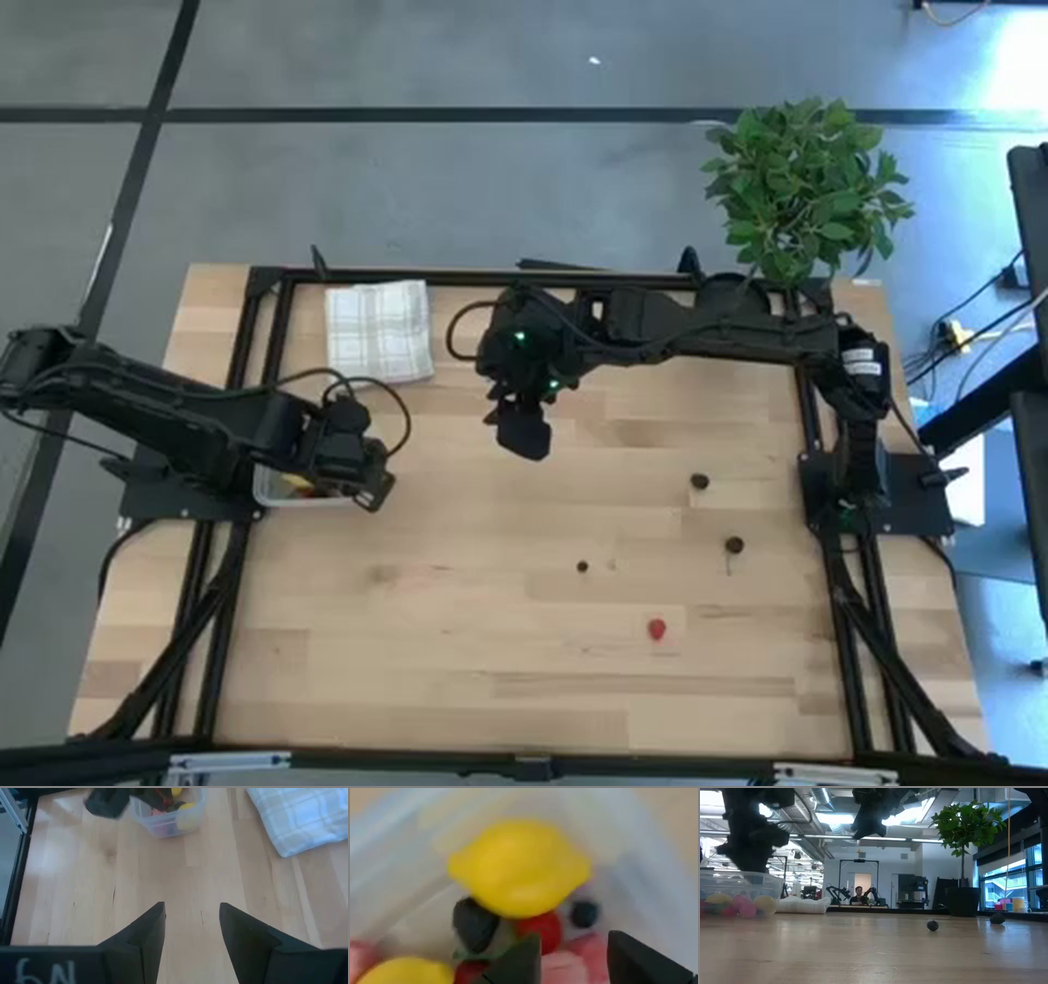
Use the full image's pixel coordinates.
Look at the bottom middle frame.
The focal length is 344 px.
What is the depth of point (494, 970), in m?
0.076
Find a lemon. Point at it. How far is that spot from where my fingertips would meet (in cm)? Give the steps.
Where the fingertips would meet: pixel (566, 946), depth ≈ 11.0 cm
Lemon: pixel (518, 866), depth ≈ 14.2 cm
Forward = object depth - fingertip depth = 14.2 - 11.0 = 3.2 cm
Right of the fingertips ≈ -1.7 cm
Down from the fingertips ≈ -2.7 cm
Distance = sqrt(forward^2 + right^2 + down^2) = sqrt(3.2^2 + (-1.7)^2 + (-2.7)^2) = 4.5 cm
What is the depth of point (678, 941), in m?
0.185
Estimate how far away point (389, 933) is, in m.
0.179
